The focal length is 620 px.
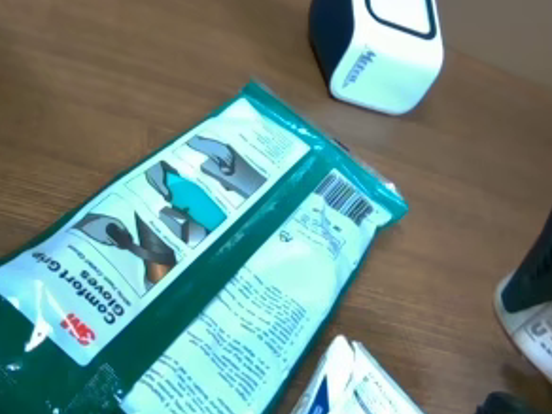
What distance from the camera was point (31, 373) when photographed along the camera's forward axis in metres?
0.236

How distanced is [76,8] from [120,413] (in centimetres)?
30.3

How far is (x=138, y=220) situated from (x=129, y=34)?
7.35 inches

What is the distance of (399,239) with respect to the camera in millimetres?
443

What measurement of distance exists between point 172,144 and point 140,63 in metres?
0.091

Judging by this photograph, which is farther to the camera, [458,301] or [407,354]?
[458,301]

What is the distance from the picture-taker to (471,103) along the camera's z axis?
651 mm

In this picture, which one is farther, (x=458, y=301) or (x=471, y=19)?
(x=471, y=19)

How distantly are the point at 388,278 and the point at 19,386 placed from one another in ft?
0.814

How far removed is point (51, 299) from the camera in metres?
0.257

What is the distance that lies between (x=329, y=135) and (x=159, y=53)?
14.2 centimetres

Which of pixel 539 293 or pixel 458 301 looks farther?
pixel 458 301

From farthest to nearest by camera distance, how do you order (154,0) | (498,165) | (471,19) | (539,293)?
(471,19) → (498,165) → (154,0) → (539,293)

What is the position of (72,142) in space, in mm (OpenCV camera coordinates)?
(-118, -37, 342)

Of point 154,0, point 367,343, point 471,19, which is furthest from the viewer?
point 471,19

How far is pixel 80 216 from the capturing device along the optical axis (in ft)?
0.966

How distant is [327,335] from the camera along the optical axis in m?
0.350

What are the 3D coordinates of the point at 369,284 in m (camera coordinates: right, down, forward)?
(0.055, 0.048, 0.395)

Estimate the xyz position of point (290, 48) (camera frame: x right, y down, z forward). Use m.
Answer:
(0.010, -0.137, 0.542)

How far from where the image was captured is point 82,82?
37.9cm

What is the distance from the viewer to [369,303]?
384 mm

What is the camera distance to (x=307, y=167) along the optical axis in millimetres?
412

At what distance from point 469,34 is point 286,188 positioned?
42.0cm
